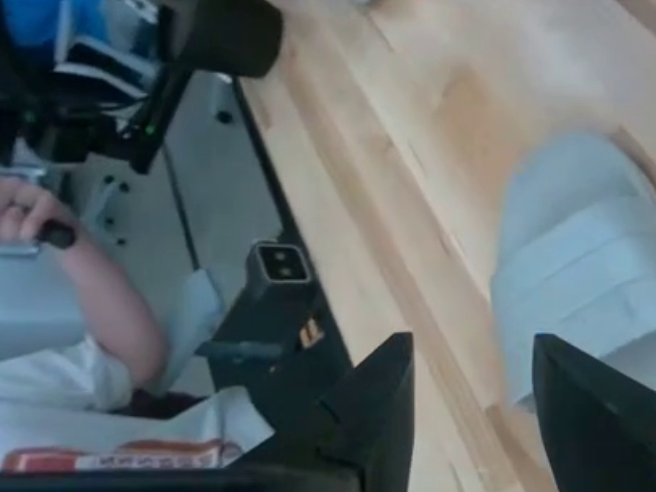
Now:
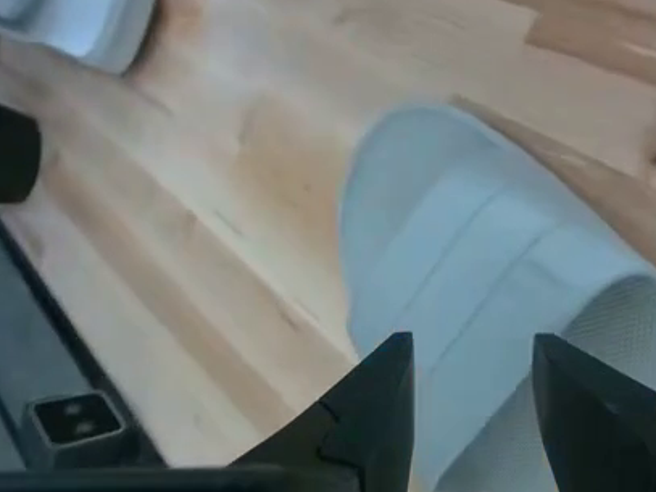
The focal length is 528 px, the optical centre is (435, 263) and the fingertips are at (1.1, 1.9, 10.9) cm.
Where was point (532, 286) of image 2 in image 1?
[617, 306]
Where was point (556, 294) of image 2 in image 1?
[629, 323]
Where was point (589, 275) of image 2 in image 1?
out of view
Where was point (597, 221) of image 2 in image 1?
out of view
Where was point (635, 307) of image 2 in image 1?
out of view
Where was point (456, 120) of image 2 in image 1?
[612, 158]
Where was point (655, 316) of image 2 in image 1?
out of view
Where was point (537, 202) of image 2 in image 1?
[642, 250]
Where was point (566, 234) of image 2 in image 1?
[655, 284]
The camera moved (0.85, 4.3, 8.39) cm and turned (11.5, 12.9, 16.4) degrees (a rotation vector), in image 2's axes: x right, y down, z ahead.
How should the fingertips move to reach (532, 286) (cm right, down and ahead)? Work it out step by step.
Match in image 1: (617, 306)
Lens distortion: small
Without the rotation = (617, 306) rotated by (-11.5, -12.9, -16.4) degrees = (515, 374)
Parallax in y = 374 - 286 = 88 px
Pixels from centre = 374 - 263 = 111 px
Depth = (focal length * move down - pixels from centre * move ahead) / parallax = (528 * 4.3 - 111 * 8.39) / 88 = (2270.4 - 931.29) / 88 = 1339.11 / 88 = 15.2 cm
Right of the camera = (x - centre x) * depth / focal length = (532 - 435) * 15.2 / 528 = 2.8 cm
Down from the camera = (y - centre y) * depth / focal length = (286 - 263) * 15.2 / 528 = 0.7 cm
From the fingertips = (right, down, depth) - fingertips = (2.8, 0.7, 15.2) - (1.1, 1.9, 10.9) = (1.7, -1.2, 4.3) cm
If I closed now, would that point be between the fingertips? no
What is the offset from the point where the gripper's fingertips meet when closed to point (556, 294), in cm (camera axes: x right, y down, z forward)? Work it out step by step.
Match in image 1: (629, 323)
Lens distortion: small
Without the rotation = (629, 323) rotated by (-11.5, -12.9, -16.4) degrees = (531, 386)
Parallax in y = 386 - 294 = 92 px
Pixels from centre = 386 - 263 = 123 px
Depth = (focal length * move down - pixels from centre * move ahead) / parallax = (528 * 4.3 - 123 * 8.39) / 92 = (2270.4 - 1031.97) / 92 = 1238.43 / 92 = 13.5 cm
Right of the camera = (x - centre x) * depth / focal length = (556 - 435) * 13.5 / 528 = 3.1 cm
Down from the camera = (y - centre y) * depth / focal length = (294 - 263) * 13.5 / 528 = 0.8 cm
From the fingertips = (right, down, depth) - fingertips = (3.1, 0.8, 13.5) - (1.1, 1.9, 10.9) = (2.0, -1.1, 2.6) cm
If I closed now, would that point be between the fingertips? no
